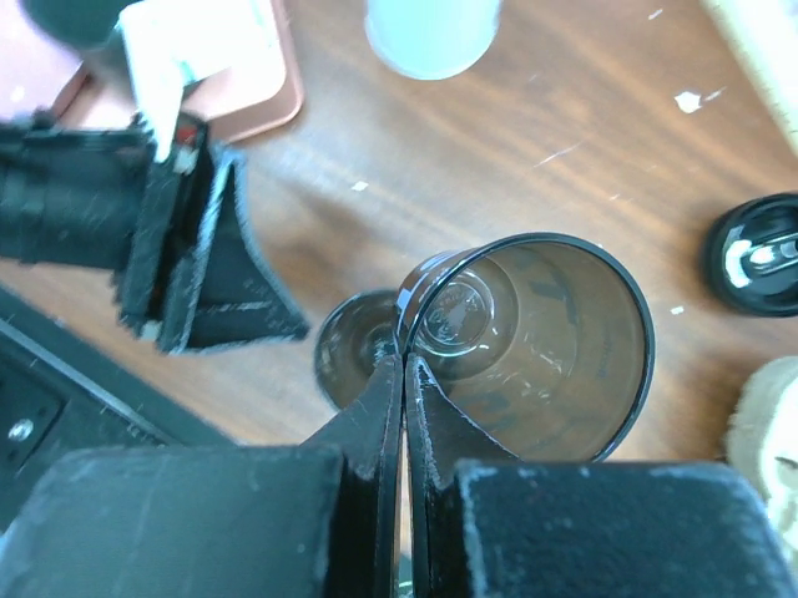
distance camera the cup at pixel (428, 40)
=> 0.350 m.
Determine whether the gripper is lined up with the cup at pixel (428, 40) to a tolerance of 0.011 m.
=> Nope.
